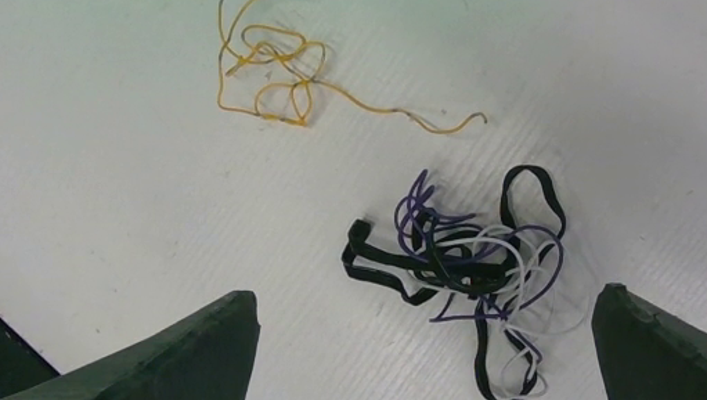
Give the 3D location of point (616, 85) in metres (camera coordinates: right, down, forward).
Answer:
(0.126, -0.055, 0.275)

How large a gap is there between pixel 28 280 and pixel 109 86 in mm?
135

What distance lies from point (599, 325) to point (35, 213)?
367 millimetres

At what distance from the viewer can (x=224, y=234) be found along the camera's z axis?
35.2 centimetres

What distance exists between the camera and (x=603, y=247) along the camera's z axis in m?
0.28

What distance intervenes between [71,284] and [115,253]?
0.04 meters

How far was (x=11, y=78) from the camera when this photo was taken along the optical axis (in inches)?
15.86

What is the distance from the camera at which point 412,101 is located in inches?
12.22

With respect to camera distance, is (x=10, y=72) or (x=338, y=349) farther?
(x=10, y=72)

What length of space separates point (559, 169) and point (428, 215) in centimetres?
6.9

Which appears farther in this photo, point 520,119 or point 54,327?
point 54,327

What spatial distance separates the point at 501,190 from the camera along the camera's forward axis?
0.968 feet

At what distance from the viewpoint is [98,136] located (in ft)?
1.25

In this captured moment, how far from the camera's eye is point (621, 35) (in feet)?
0.90

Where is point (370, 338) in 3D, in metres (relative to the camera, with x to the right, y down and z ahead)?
(0.010, 0.075, 0.321)

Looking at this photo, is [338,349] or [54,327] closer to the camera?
[338,349]

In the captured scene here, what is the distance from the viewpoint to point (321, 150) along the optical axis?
12.97 inches
